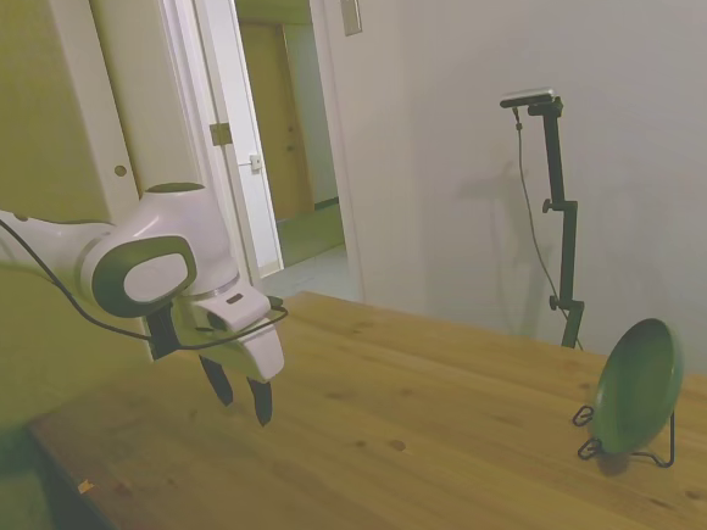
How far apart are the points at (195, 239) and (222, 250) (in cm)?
3.9
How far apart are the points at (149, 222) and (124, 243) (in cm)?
3.6
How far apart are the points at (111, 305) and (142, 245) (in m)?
0.069
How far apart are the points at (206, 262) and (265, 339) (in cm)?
11.9
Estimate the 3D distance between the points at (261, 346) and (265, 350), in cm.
0.8
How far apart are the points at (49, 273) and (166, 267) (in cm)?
15.2
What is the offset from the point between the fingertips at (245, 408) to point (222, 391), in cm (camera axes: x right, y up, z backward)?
-3.8, 2.1, -1.2
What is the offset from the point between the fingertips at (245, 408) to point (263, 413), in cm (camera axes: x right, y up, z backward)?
3.6, 0.6, 3.8
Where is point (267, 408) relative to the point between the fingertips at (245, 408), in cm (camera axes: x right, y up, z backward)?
4.0, 1.2, 3.4
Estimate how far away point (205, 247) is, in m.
0.581
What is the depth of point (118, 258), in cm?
50.5
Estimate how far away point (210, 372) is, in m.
0.714
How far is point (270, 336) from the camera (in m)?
0.609
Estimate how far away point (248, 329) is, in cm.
59.7
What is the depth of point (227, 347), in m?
0.635
